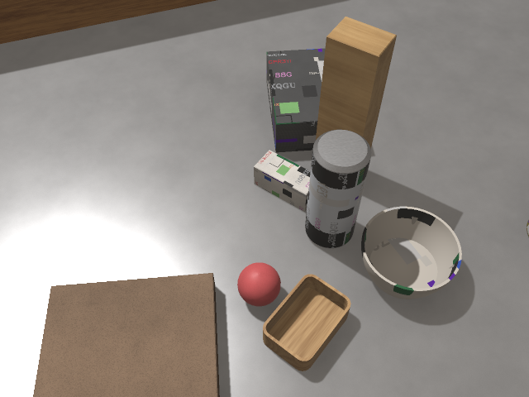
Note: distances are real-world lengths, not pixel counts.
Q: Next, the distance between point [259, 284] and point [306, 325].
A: About 2.5 inches
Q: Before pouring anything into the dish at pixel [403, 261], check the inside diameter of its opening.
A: About 3.6 inches
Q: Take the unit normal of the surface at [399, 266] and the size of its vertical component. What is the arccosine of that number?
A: About 0°
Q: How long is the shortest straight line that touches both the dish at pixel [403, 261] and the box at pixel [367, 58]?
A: About 2.4 inches
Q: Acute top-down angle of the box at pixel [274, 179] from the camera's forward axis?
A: About 55°
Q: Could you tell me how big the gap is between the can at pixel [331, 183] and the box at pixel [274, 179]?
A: About 0.3 inches
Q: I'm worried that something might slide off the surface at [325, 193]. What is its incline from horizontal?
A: About 90°
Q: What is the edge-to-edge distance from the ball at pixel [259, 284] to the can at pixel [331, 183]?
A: About 2.4 inches
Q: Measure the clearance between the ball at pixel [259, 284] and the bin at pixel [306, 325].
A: About 0.4 inches
